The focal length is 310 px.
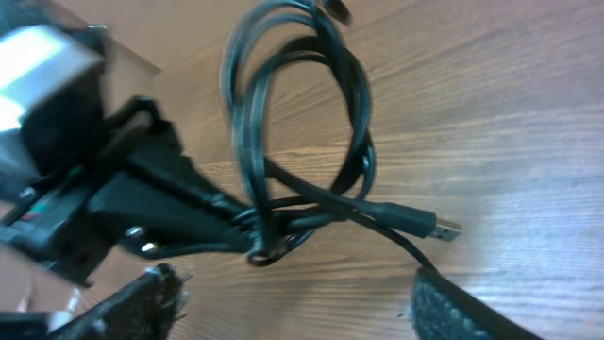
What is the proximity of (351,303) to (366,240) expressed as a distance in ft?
0.251

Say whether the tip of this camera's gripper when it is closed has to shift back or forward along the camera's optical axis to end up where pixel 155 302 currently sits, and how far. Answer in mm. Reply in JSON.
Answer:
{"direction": "back", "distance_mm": 19}

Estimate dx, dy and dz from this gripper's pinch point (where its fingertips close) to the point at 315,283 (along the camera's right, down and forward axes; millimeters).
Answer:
(22, 116, 306)

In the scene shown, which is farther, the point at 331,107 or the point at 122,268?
the point at 122,268

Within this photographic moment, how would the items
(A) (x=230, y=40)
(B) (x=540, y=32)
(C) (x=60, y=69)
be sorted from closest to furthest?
(C) (x=60, y=69), (B) (x=540, y=32), (A) (x=230, y=40)

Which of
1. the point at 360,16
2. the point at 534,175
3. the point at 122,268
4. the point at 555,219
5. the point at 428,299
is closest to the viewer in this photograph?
the point at 428,299

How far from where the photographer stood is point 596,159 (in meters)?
0.272

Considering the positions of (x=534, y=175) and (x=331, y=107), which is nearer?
(x=534, y=175)

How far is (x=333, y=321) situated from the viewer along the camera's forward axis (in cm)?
36.8

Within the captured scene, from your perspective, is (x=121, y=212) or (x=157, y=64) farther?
(x=157, y=64)

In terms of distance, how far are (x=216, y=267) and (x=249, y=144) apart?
45.4 cm

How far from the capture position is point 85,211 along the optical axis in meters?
0.138

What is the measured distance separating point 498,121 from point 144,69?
3.502 feet

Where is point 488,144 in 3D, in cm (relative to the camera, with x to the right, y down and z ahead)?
(20.6, -2.5, 33.1)

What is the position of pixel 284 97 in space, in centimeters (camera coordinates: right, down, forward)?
(-2.8, -13.2, 57.2)

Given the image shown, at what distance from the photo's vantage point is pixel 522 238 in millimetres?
285

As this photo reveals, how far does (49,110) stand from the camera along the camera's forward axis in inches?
4.08

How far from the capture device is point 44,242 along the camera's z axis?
12.5 centimetres

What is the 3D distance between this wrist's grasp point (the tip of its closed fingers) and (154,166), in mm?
99

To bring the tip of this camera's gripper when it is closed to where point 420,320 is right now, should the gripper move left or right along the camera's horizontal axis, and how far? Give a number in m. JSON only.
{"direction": "right", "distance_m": 0.035}

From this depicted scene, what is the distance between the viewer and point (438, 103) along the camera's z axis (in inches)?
15.07

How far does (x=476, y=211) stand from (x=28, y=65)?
35.6 cm

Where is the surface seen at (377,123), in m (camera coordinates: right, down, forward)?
(0.110, -0.063, 0.428)

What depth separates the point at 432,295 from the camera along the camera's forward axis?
8.0 centimetres

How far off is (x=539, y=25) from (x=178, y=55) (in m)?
0.896

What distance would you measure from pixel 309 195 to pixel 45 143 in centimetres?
10.8

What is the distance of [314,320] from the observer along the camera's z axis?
38.3 centimetres
